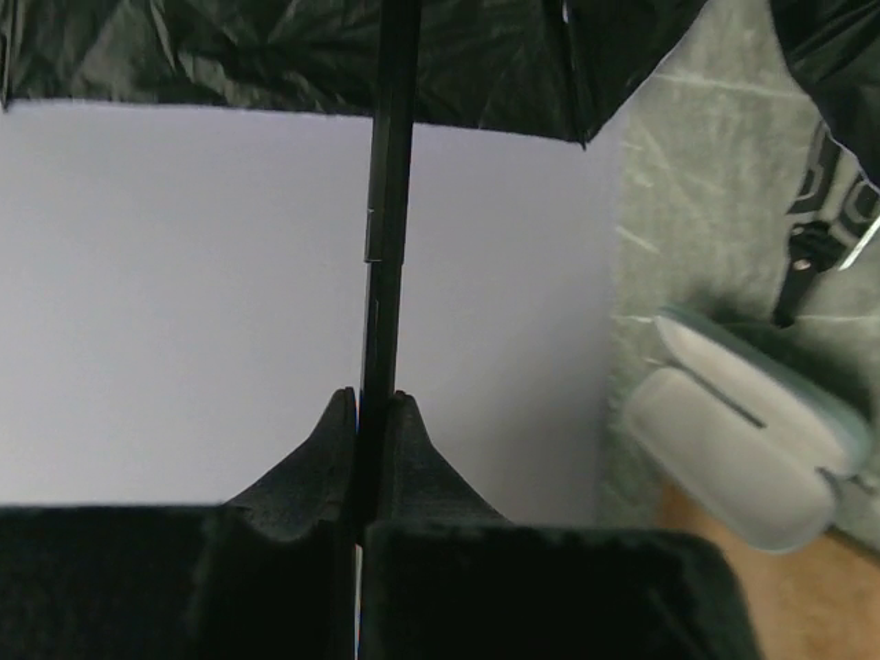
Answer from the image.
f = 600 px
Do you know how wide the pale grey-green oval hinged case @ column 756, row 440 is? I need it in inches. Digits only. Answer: 6.8
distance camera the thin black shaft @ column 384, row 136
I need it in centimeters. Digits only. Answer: 13.3
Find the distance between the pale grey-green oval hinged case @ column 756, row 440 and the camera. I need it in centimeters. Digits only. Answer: 46.3
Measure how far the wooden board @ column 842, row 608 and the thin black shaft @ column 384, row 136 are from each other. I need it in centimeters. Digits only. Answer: 47.7
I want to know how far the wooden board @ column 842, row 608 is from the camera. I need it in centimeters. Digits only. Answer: 40.9
